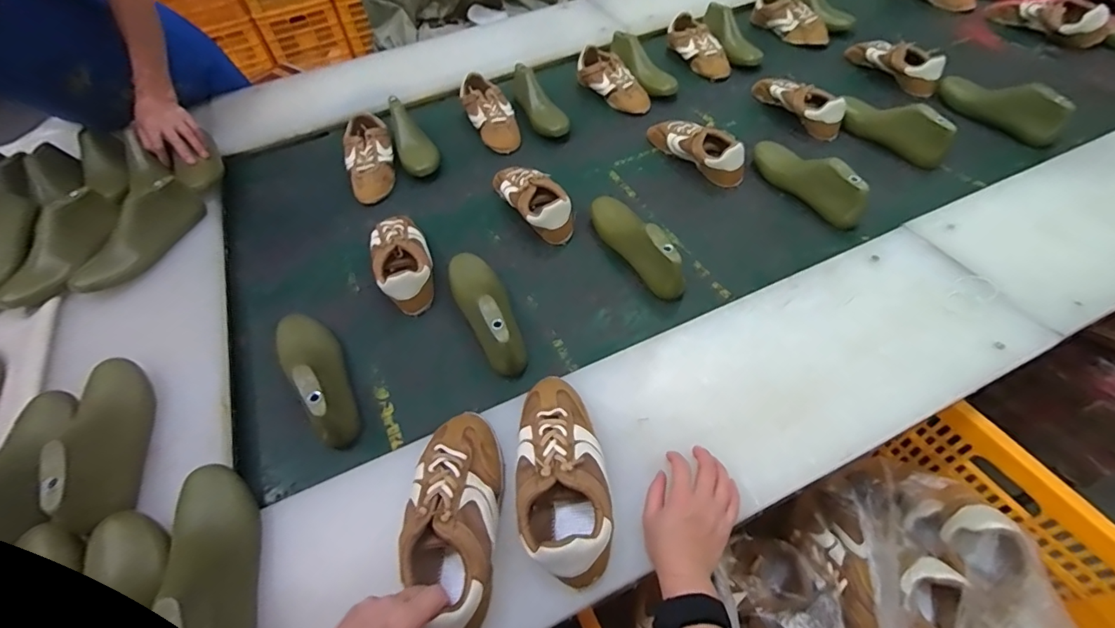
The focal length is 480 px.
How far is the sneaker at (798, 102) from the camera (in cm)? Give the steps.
Edges: (752, 87), (841, 124)
Actual size across the view ≈ 20.5 cm
Size in the image = sqrt((841 - 752)^2 + (124 - 87)^2) = 96 px
Depth = focal length * actual size / size in the image = 480 * 20.5 / 96 = 102.5 cm
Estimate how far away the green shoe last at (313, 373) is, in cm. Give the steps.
Edges: (288, 314), (352, 443)
Actual size across the view ≈ 20.1 cm
Size in the image = sqrt((352 - 288)^2 + (443 - 314)^2) = 144 px
Depth = focal length * actual size / size in the image = 480 * 20.1 / 144 = 67.0 cm
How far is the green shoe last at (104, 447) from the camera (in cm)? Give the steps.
Edges: (115, 357), (77, 535)
Actual size across the view ≈ 21.6 cm
Size in the image = sqrt((115 - 77)^2 + (535 - 357)^2) = 182 px
Depth = focal length * actual size / size in the image = 480 * 21.6 / 182 = 57.0 cm
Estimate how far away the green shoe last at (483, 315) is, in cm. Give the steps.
Edges: (457, 254), (523, 372)
Actual size across the view ≈ 20.4 cm
Size in the image = sqrt((523 - 457)^2 + (372 - 254)^2) = 135 px
Depth = focal length * actual size / size in the image = 480 * 20.4 / 135 = 72.5 cm
